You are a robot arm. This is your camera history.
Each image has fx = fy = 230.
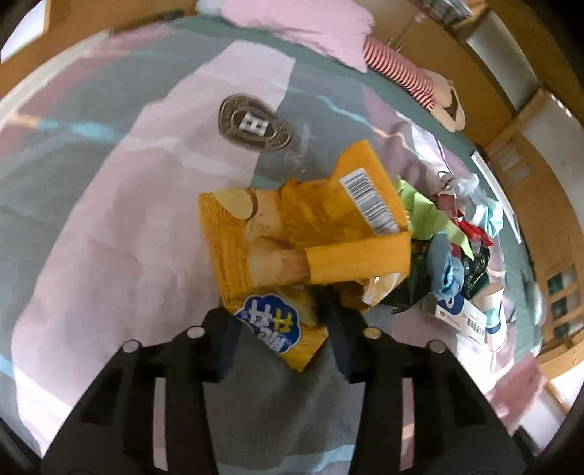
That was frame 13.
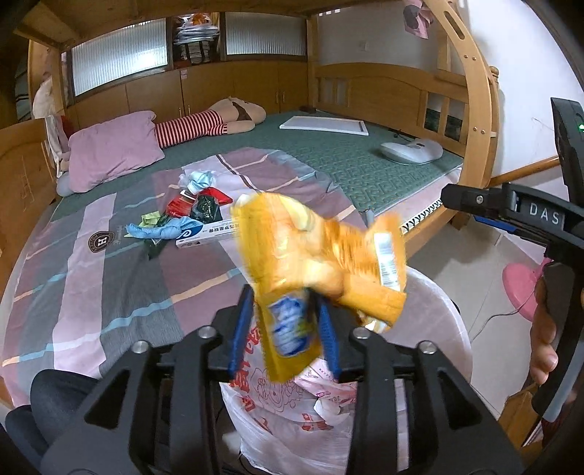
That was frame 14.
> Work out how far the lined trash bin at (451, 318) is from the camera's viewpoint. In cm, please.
19.9
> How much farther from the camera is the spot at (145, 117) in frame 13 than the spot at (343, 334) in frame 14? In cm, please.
8.2
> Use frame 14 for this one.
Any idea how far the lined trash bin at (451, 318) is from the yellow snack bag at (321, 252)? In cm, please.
22.3
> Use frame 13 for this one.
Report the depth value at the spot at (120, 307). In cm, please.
9.7
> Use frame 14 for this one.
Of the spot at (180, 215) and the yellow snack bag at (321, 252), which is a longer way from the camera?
spot at (180, 215)
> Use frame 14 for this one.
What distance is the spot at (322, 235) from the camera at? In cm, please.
11.3
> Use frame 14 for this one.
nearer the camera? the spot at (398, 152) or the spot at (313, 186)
spot at (313, 186)
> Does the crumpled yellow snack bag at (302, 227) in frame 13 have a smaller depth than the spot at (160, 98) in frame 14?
Yes.
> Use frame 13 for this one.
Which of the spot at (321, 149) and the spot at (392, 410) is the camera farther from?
spot at (321, 149)
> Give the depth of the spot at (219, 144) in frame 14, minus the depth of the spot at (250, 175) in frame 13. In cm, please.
79.2
